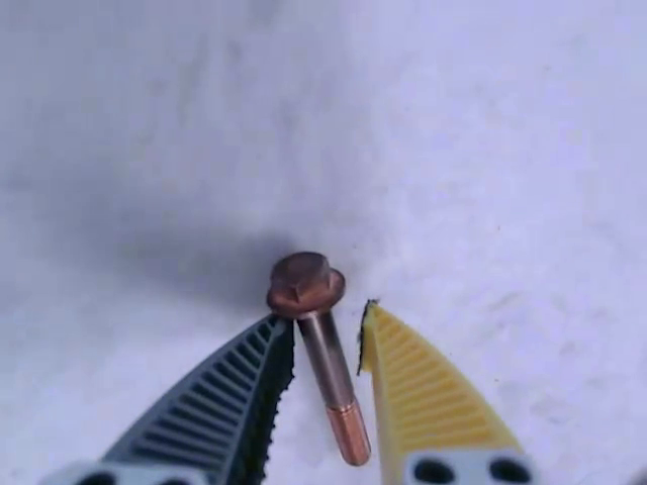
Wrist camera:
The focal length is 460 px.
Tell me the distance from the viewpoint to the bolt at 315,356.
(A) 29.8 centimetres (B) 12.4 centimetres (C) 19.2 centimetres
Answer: B
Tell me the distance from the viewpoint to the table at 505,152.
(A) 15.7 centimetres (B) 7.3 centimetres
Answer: A
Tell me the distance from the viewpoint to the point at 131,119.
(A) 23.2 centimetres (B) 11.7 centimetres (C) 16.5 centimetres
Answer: B
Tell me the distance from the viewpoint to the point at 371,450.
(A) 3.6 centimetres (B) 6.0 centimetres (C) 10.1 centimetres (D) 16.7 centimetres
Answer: D
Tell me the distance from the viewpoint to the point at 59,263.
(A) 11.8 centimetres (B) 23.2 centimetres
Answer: A
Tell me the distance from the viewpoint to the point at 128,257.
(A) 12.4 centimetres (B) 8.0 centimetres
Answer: A
